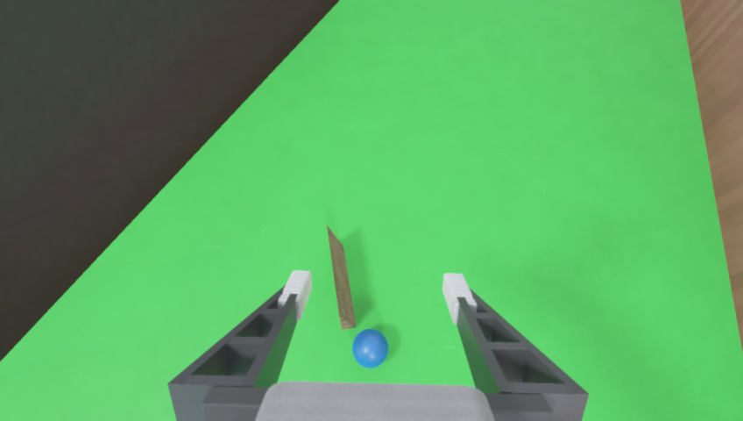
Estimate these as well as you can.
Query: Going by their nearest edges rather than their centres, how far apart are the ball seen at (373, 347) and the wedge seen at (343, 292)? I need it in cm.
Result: ~1.2 centimetres
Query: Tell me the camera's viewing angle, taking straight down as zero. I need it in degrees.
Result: ~32°
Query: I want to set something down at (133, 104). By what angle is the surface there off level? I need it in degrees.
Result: ~90°
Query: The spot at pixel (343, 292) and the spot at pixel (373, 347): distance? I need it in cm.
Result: ~6.8 centimetres
